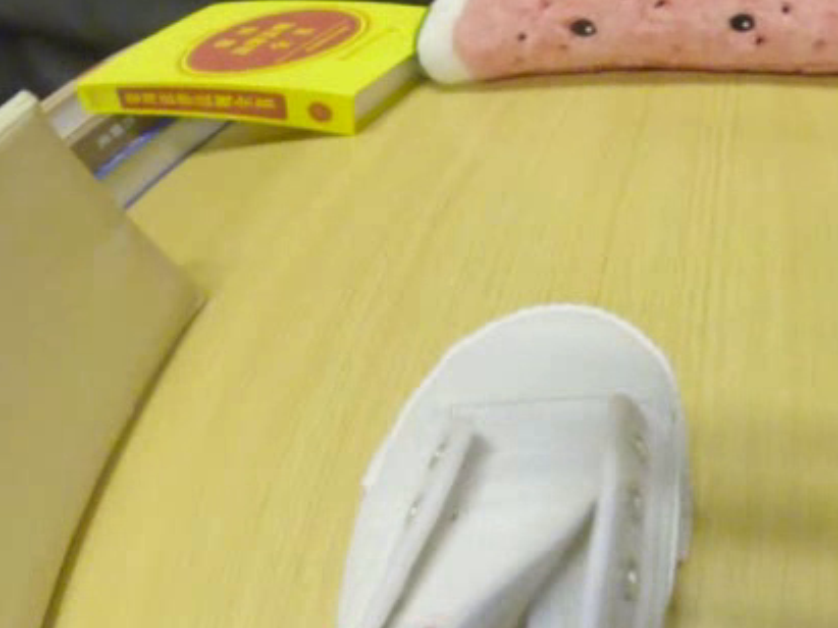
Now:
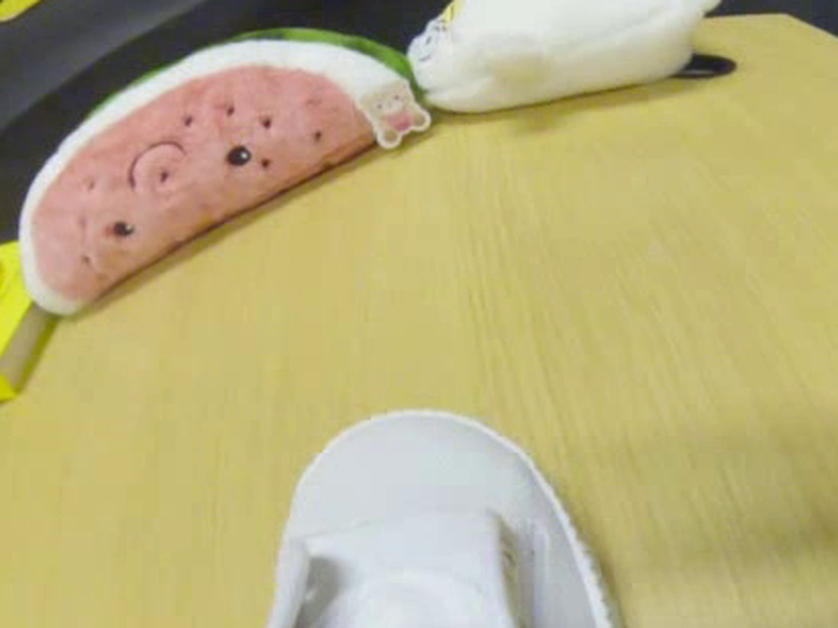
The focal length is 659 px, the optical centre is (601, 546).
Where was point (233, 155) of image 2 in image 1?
[737, 20]
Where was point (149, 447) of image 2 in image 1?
[597, 244]
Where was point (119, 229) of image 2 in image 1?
[579, 26]
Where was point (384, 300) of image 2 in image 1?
out of view
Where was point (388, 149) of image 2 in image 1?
out of view
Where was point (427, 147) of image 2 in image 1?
out of view
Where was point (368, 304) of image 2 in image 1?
out of view
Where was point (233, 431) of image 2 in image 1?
[731, 272]
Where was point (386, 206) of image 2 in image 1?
out of view
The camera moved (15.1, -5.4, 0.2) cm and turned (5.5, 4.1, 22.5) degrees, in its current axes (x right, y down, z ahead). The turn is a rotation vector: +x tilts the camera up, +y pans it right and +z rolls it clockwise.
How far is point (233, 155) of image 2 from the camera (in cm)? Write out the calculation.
Match in image 1: (737, 20)
Lens distortion: too large to triangulate
Estimated depth ≈ 27.9 cm
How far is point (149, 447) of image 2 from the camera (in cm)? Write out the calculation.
Match in image 1: (597, 244)
Lens distortion: too large to triangulate
Estimated depth ≈ 26.6 cm
